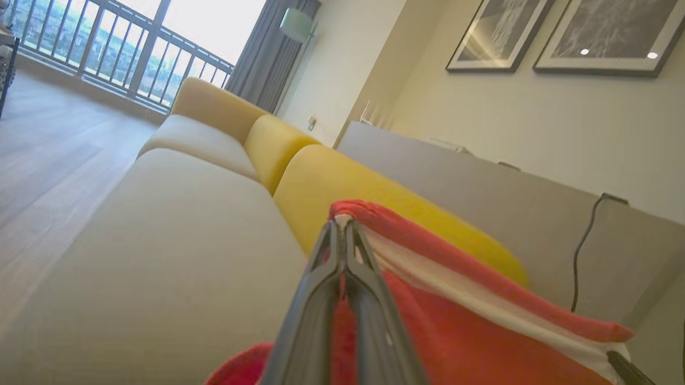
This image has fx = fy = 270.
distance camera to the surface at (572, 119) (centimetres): 98.2
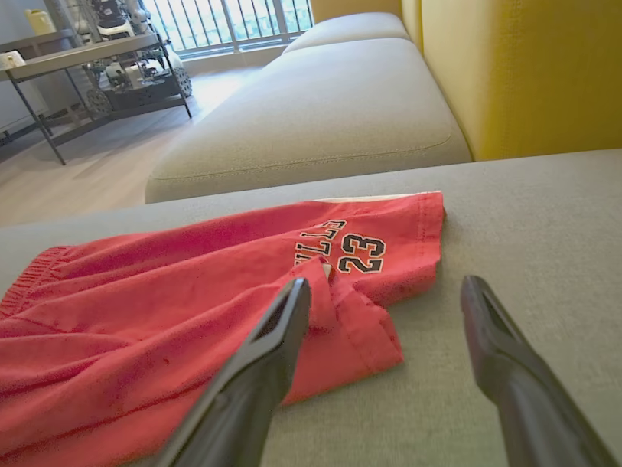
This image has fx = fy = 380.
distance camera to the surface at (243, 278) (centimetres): 25.8
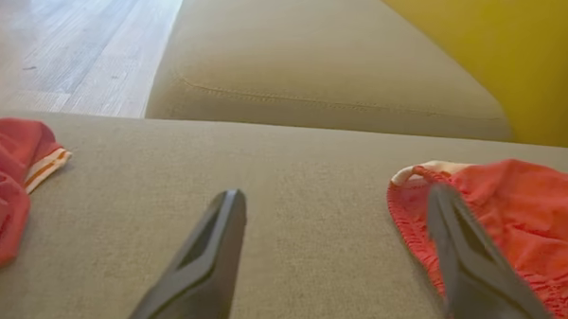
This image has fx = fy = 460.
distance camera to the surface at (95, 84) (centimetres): 137.0
